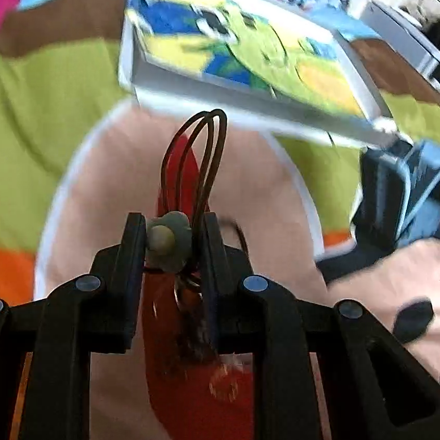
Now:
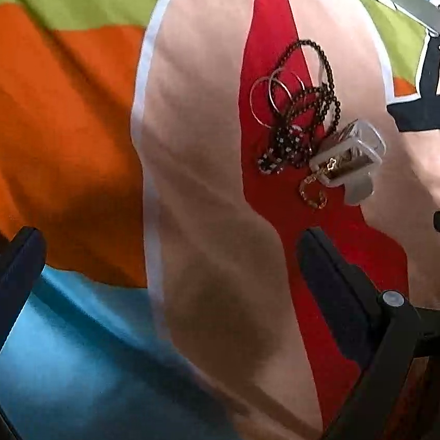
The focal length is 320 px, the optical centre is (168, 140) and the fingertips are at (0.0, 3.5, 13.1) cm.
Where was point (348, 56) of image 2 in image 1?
[269, 226]
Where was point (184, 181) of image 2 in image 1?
[91, 413]
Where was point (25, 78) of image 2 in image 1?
out of view
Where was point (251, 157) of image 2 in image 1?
[156, 368]
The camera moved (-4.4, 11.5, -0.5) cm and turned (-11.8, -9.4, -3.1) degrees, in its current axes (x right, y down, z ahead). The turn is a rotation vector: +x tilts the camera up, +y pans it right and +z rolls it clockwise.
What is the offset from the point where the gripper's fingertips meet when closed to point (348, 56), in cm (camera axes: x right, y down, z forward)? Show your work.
Match in image 1: (269, 226)
Lens distortion: too large to triangulate
Depth by eye ≈ 28.4 cm
Right of the camera ≈ 18.5 cm
Down from the camera ≈ -8.6 cm
From the fingertips = (right, down, depth) - fingertips = (18.5, -8.6, 28.4) - (0.0, 3.5, 13.1) = (18.5, -12.1, 15.3) cm
Would closing now pinch that exact spot? no
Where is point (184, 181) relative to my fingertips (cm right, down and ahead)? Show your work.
Match in image 1: (91, 413)
Lens distortion: too large to triangulate
Depth by eye ≈ 19.4 cm
Right of the camera = (x - centre x) * depth / focal length = (184 - 168) * 19.4 / 320 = 1.0 cm
Down from the camera = (y - centre y) * depth / focal length = (181 - 140) * 19.4 / 320 = 2.5 cm
From the fingertips = (right, down, depth) - fingertips = (1.0, 2.5, 19.4) - (0.0, 3.5, 13.1) = (1.0, -1.0, 6.3) cm
Would closing now pinch that exact spot? no
